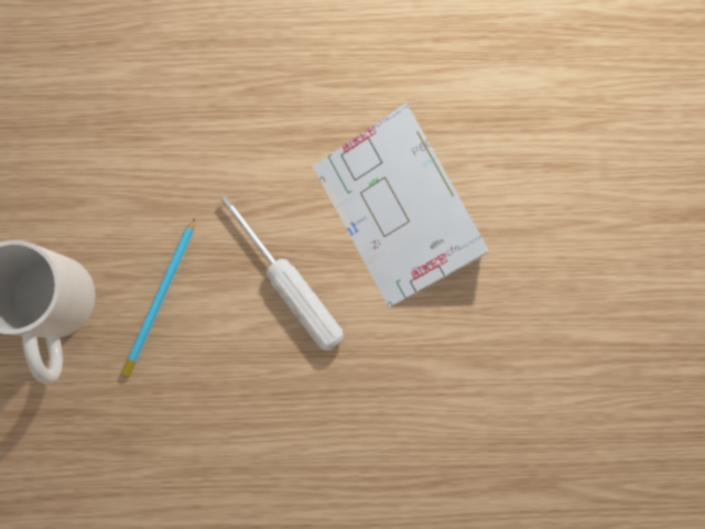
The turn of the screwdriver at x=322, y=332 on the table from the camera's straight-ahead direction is 34°.
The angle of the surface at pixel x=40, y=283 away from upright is 90°.
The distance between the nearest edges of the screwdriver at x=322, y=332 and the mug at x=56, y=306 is 0.121 m.
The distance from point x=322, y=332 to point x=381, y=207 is 0.108 m.
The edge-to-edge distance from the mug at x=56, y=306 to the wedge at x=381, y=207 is 0.198 m.
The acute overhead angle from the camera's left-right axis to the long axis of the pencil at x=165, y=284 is 67°.
